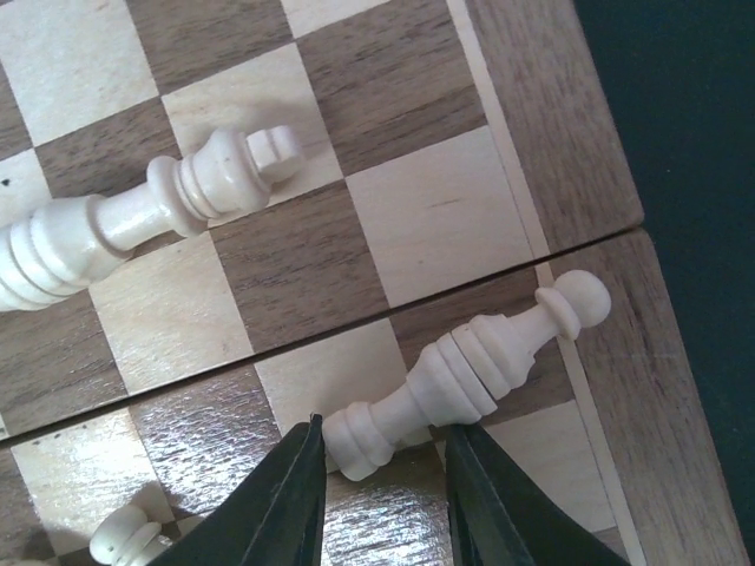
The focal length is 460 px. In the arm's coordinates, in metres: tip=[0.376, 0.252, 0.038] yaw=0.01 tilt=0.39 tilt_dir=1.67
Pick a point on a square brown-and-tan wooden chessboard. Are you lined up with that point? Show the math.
Square brown-and-tan wooden chessboard: at (452, 123)
Spot straight below the gripper: (386, 444)
Gap right in the image: about 0.014 m
Gap up in the image: about 0.066 m
Image right, in the arm's axes = (cos(yaw), sin(yaw)) = (cos(0.01), sin(0.01)) = (1.000, 0.010)
Image up, in the arm's axes = (-sin(yaw), cos(yaw)) = (-0.010, 1.000)
Move = gap right * image right + gap up * image up = 0.014 * (1.000, 0.010) + 0.066 * (-0.010, 1.000) = (0.013, 0.066) m
New position = tip + move = (0.376, 0.252) + (0.013, 0.066) = (0.389, 0.318) m
Length of the move = sqrt(0.013^2 + 0.066^2) = 0.067 m
Lined up (within 0.02 m)? 0.067 >= 0.02, so no
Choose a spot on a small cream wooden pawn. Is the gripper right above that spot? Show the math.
Small cream wooden pawn: at (484, 359)
Spot straight below the gripper: (386, 444)
Gap right in the image: about 0.018 m
Gap up in the image: about 0.020 m
Image right, in the arm's axes = (cos(yaw), sin(yaw)) = (cos(0.01), sin(0.01)) = (1.000, 0.010)
Image up, in the arm's axes = (-sin(yaw), cos(yaw)) = (-0.010, 1.000)
Move = gap right * image right + gap up * image up = 0.018 * (1.000, 0.010) + 0.020 * (-0.010, 1.000) = (0.018, 0.020) m
New position = tip + move = (0.376, 0.252) + (0.018, 0.020) = (0.394, 0.272) m
Length of the move = sqrt(0.018^2 + 0.020^2) = 0.027 m
Lined up (within 0.02 m)? 0.027 >= 0.02, so no
